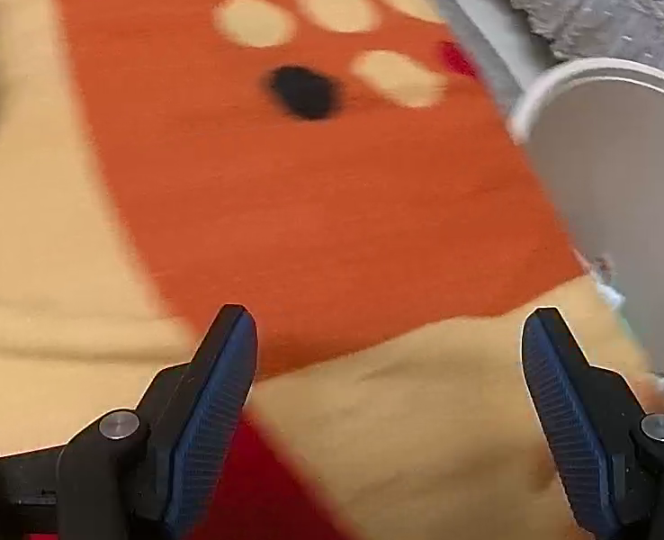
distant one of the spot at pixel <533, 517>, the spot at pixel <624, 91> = The spot at pixel <624, 91>.
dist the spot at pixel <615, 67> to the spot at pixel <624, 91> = 1.0 in.
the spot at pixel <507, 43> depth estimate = 37.2 in.
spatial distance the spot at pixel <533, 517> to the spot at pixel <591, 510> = 3.5 in.
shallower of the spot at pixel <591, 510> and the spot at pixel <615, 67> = The spot at pixel <591, 510>.
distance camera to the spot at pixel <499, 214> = 7.7 in.
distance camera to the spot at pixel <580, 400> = 3.4 in.
